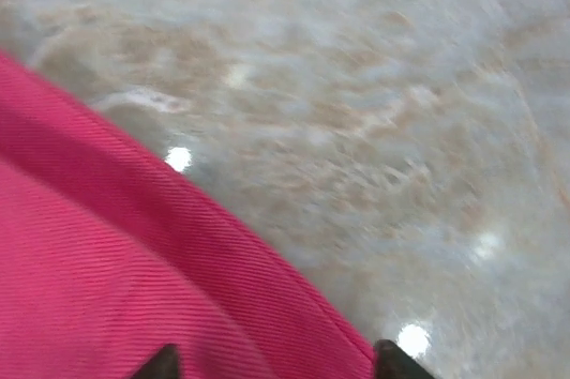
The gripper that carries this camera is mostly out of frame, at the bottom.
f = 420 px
1. Does the end effector need a leftward or rightward shift to align with the cloth near (76, 257)? Answer in a sentence.
For alignment with the cloth near (76, 257), the direction of travel is left.
2. how far do I still have to push forward to be even with the cloth near (76, 257)
(Unit: m) Answer in a sentence.
The forward offset of the cloth near (76, 257) from the gripper's fingertips along the tool axis is 0.048 m.
